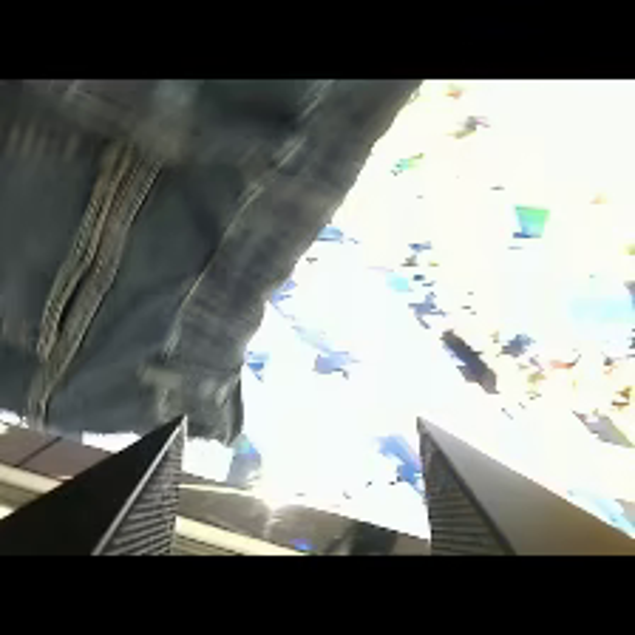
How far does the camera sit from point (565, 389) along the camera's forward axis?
0.302m

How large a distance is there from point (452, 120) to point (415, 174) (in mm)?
27

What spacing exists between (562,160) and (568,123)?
15mm

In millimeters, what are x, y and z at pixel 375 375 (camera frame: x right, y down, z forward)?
(50, 12, 325)

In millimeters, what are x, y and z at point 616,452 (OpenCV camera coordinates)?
(158, 47, 304)

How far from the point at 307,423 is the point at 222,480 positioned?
6.7 cm

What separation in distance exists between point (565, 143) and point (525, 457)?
145mm

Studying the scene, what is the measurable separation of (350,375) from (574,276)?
4.43 inches

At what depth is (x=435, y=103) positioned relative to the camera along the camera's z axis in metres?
0.282

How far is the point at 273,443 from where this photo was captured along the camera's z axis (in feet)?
1.167

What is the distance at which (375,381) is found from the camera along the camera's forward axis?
1.070 feet

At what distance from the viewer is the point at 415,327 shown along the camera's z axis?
0.312m

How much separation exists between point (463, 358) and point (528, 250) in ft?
0.188

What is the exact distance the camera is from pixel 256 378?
13.60 inches

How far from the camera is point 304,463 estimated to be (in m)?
0.354

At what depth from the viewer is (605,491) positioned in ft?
1.016

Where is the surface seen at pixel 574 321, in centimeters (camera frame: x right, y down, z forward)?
(13.4, -1.4, 29.3)

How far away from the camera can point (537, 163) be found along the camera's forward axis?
279mm
